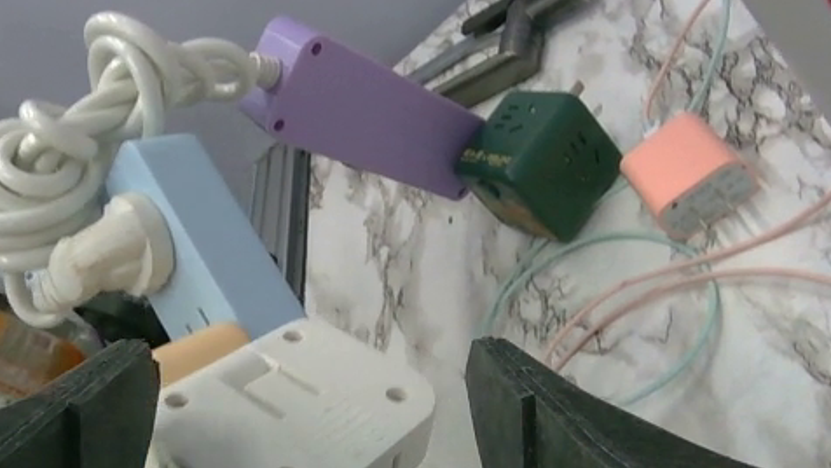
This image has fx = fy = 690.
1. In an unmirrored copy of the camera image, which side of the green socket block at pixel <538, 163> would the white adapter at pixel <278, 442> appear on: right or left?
Left
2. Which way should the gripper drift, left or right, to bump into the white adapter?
Left
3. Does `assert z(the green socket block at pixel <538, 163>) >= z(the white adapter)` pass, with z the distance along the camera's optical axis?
Yes
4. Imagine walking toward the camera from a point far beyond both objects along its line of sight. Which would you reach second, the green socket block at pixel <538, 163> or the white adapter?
The white adapter
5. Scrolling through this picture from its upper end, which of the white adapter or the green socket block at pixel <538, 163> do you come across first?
The green socket block
